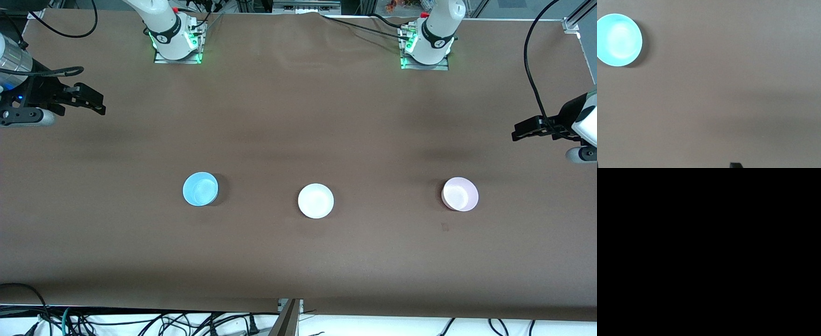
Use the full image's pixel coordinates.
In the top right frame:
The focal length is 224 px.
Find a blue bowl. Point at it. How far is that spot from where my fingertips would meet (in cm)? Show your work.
Where the fingertips would meet: at (666, 167), depth ≈ 16.4 cm
Blue bowl: at (616, 40), depth ≈ 55.1 cm
Ahead = object depth - fingertip depth = 55.1 - 16.4 = 38.7 cm
Right of the fingertips ≈ -14.9 cm
Down from the fingertips ≈ -17.5 cm
Distance = sqrt(ahead^2 + right^2 + down^2) = sqrt(38.7^2 + (-14.9)^2 + (-17.5)^2) = 45.0 cm
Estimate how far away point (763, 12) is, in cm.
53.4
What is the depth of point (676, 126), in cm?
59.5
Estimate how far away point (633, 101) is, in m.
0.58
